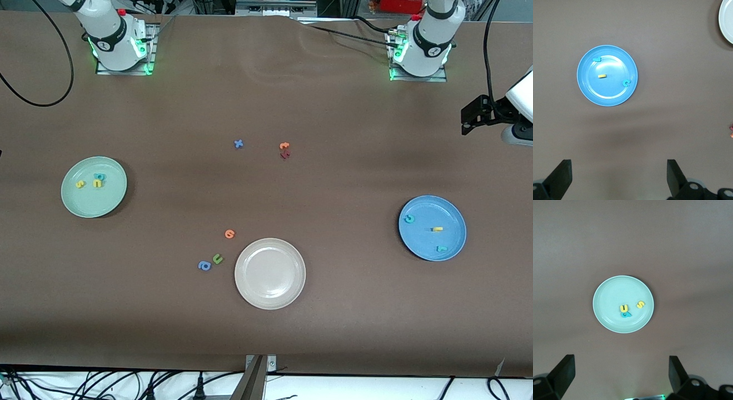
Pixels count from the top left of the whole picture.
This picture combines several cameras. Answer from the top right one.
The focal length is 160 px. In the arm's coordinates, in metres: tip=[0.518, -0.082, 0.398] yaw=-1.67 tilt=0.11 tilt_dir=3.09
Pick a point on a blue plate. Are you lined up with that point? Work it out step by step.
Blue plate: pixel (612, 89)
Spot straight below the gripper: (626, 98)
Gap right in the image ≈ -0.045 m
Gap up in the image ≈ 0.028 m
Image right, in the arm's axes = (cos(yaw), sin(yaw)) = (cos(-1.67), sin(-1.67)) = (-0.099, -0.995)
Image up, in the arm's axes = (-sin(yaw), cos(yaw)) = (0.995, -0.099)
Move = gap right * image right + gap up * image up = -0.045 * (-0.099, -0.995) + 0.028 * (0.995, -0.099) = (0.032, 0.042) m
Target = tip + move = (0.518, -0.082) + (0.032, 0.042) = (0.550, -0.040) m
Length of the move = sqrt(0.032^2 + 0.042^2) = 0.053 m
Lined up (within 0.02 m)? 0.053 >= 0.02, so no
